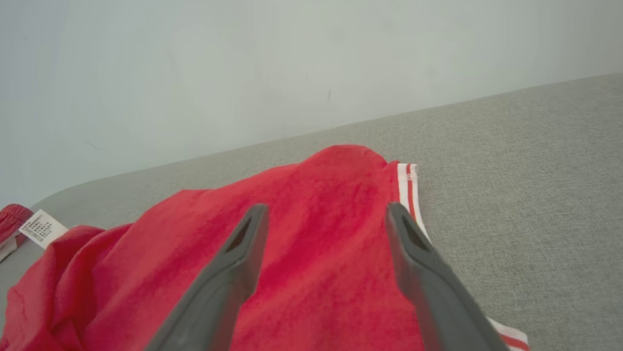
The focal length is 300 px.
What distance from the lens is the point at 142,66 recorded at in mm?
549

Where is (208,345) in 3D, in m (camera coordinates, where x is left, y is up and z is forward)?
(0.021, -0.035, 0.061)

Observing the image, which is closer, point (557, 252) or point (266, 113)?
point (557, 252)

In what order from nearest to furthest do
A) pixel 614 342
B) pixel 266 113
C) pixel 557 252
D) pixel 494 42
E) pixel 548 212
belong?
pixel 614 342, pixel 557 252, pixel 548 212, pixel 494 42, pixel 266 113

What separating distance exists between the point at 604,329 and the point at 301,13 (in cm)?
48.4

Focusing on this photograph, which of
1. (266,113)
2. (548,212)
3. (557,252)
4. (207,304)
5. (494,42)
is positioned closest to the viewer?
(207,304)

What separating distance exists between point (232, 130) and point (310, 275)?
46.2 centimetres

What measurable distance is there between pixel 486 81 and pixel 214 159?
0.44 metres

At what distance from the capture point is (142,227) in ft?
0.78

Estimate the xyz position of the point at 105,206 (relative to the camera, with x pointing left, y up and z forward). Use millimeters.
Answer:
(260, -40, 387)

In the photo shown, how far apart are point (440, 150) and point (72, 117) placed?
0.73 m

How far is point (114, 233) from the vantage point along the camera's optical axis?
256 millimetres

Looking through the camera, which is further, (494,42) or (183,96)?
(183,96)

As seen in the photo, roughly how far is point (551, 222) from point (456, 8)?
363mm

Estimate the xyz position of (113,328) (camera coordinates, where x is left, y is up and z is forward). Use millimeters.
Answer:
(134, -103, 202)

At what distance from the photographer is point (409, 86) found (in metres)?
0.48

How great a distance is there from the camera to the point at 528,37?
0.41 m

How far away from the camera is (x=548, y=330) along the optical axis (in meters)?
0.13

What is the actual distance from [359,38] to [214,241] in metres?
0.39

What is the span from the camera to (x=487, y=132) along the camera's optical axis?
0.27m

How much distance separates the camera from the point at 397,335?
144mm

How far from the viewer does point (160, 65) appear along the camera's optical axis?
54.1 centimetres

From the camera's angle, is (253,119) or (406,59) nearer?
(406,59)
